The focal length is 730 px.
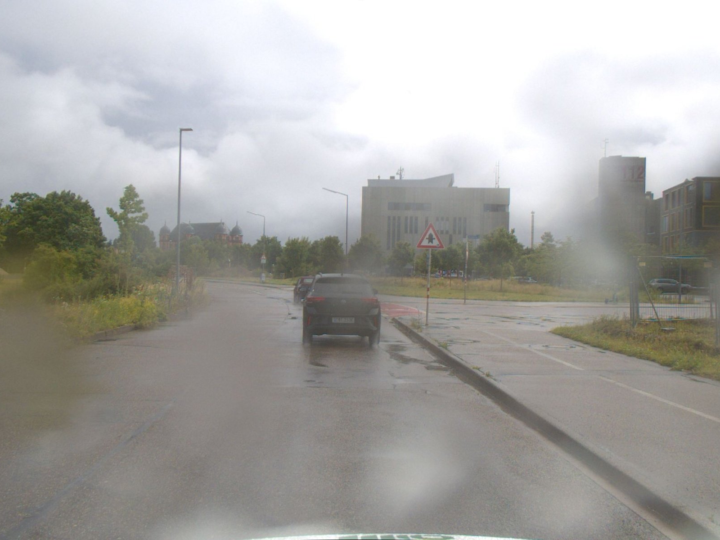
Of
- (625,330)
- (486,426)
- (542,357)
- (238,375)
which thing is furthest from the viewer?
(625,330)

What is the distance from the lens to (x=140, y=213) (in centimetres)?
3636

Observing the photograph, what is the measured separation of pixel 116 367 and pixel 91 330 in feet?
17.6

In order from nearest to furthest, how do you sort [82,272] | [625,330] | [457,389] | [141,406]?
1. [141,406]
2. [457,389]
3. [625,330]
4. [82,272]

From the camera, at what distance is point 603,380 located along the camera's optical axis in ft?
34.2

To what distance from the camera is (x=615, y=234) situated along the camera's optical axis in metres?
59.6

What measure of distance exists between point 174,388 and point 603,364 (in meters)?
7.10

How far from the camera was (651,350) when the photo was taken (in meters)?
14.3

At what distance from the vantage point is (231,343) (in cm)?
1608

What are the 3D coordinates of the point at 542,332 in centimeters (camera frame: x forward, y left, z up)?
(1869, -469, -153)

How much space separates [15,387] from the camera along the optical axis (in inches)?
398

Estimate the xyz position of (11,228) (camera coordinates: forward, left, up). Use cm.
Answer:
(5126, 2466, 276)

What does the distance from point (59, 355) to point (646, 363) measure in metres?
11.1

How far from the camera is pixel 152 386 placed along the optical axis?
997 centimetres

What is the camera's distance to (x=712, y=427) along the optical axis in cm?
703

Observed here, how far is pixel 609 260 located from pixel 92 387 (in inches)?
2106

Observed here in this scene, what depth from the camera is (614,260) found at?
57737mm

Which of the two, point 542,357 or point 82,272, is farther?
point 82,272

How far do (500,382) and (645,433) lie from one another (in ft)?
10.7

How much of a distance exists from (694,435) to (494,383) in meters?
3.51

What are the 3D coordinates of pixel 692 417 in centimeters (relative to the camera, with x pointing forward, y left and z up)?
(760, -347, -147)

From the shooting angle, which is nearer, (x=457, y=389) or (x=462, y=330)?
(x=457, y=389)

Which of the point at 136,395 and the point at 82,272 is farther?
the point at 82,272
